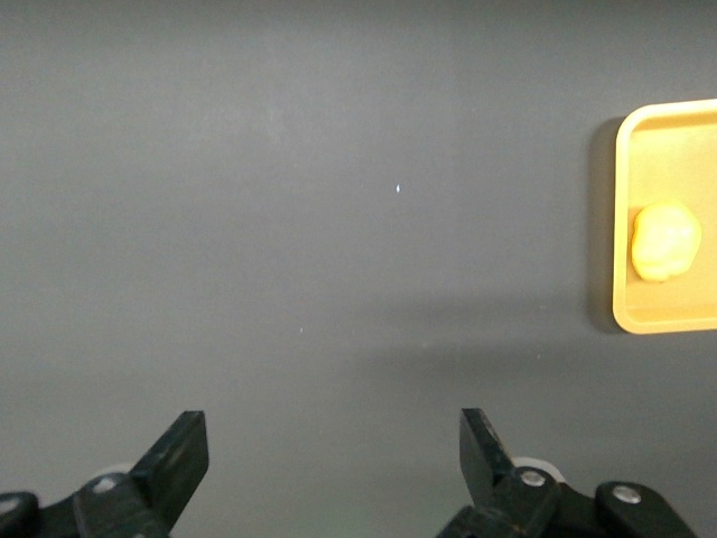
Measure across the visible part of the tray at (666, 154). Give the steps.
True span ≈ 26.3 cm
Opposite edges: (664, 104), (664, 332)
Span in pixels = 332 − 104 = 228 px
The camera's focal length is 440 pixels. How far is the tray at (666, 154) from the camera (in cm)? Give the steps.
Depth = focal length × true span / span in pixels = 440 × 26.3 / 228 = 50.8 cm
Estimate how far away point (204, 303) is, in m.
0.554
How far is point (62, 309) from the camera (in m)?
0.560
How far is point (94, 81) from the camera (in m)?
0.510
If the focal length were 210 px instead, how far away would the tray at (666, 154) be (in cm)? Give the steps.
Depth = focal length × true span / span in pixels = 210 × 26.3 / 228 = 24.2 cm
